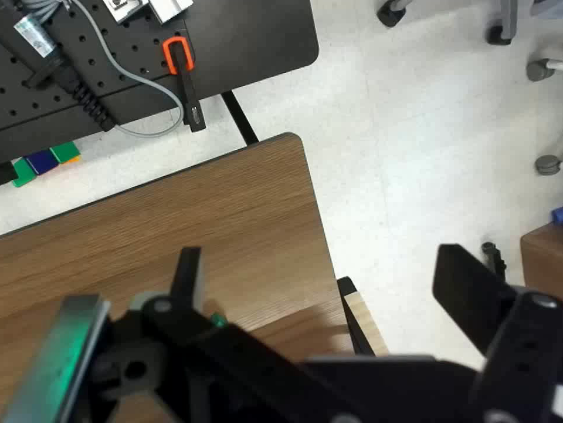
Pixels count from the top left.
[request] Estimate depth: the black workbench at (248, 41). A rough figure will do.
[reply] 0.5 metres.
[request] From the camera's viewpoint, is the spot at pixel (319, 113) closer in than the spot at pixel (524, 146)? (Y/N)
[reply] Y.
[request] Calculate the distance from the spot at pixel (488, 91) to the black workbench at (248, 41). A rough figure will do.
[reply] 1.2 metres.
[request] Does the spot at pixel (488, 91) lie beyond 0.8 metres of the camera? (Y/N)
[reply] Y.
[request] So how far away from us is the spot at pixel (436, 156) in this picture? A rough figure will do.
[reply] 1.5 metres.
[request] Can you tell how far the spot at pixel (77, 100) is from the camera? A rough figure will do.
[reply] 0.5 metres.
[request] Tell me how far into the scene the spot at pixel (551, 261) sits, measured from the camera. A rough figure will do.
[reply] 1.6 metres.
